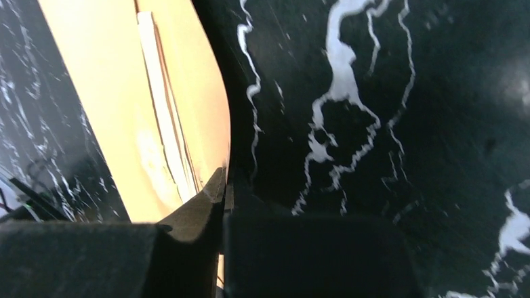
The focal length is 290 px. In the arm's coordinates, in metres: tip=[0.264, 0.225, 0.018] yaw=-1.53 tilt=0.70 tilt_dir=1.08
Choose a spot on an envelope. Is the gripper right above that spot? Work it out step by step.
Envelope: at (91, 3)
Spot straight below the gripper: (233, 168)
Gap right in the picture ≈ -0.084 m
Gap up in the picture ≈ 0.074 m
Picture right, in the arm's axes = (cos(yaw), sin(yaw)) = (cos(-1.53), sin(-1.53)) = (0.041, -0.999)
Picture up, in the arm's axes = (-sin(yaw), cos(yaw)) = (0.999, 0.041)
Move = gap right * picture right + gap up * picture up = -0.084 * (0.041, -0.999) + 0.074 * (0.999, 0.041) = (0.070, 0.087) m
Goal = tip + move = (0.264, 0.225) + (0.070, 0.087) = (0.334, 0.312) m
Length of the move = sqrt(0.070^2 + 0.087^2) = 0.112 m
Lined up (within 0.02 m)? 0.112 >= 0.02, so no
